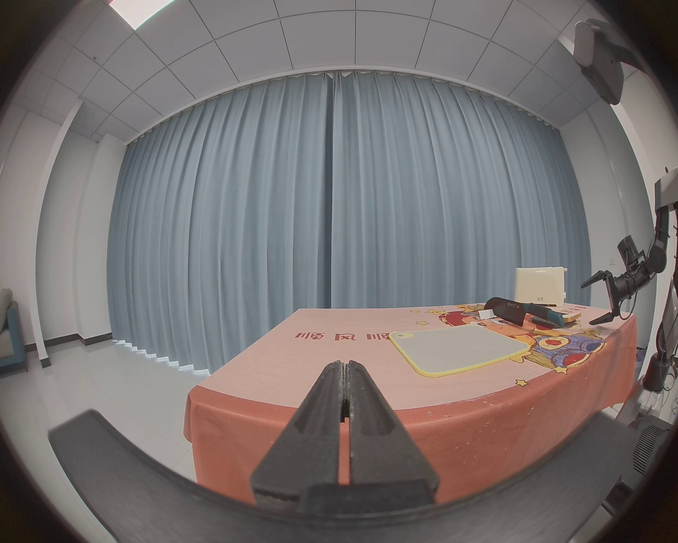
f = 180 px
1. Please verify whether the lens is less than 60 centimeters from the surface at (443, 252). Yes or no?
No.
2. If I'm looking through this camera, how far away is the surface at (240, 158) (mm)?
1233 millimeters.
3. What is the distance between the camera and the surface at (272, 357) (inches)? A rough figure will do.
11 inches.
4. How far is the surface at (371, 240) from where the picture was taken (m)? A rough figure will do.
1.21 meters.
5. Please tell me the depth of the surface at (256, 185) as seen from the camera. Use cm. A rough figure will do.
123 centimeters.
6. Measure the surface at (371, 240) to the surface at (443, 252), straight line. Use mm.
517 millimeters.
